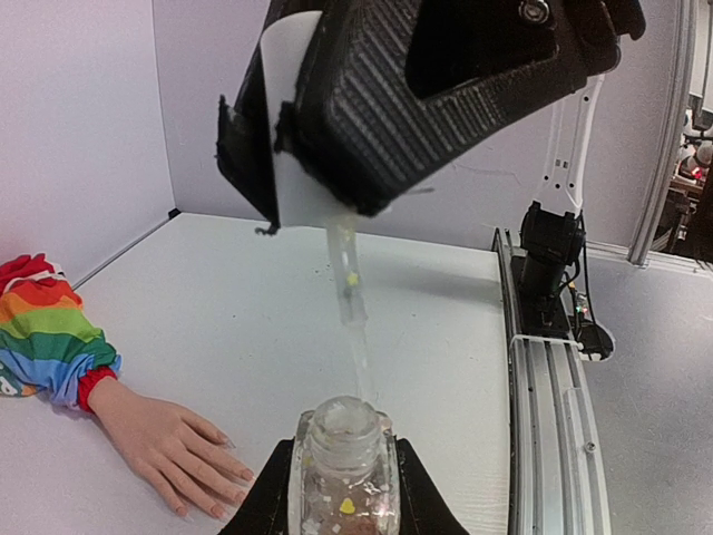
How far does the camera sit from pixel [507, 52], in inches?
I'd say 2.7in.
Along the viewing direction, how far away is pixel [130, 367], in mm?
Its depth is about 418mm.
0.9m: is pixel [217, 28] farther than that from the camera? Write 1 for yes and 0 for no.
0
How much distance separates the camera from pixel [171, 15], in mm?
Roughly 647mm from the viewpoint.
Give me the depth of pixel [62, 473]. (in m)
Roughly 0.273m from the viewpoint.
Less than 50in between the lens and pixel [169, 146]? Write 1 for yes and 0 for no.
1
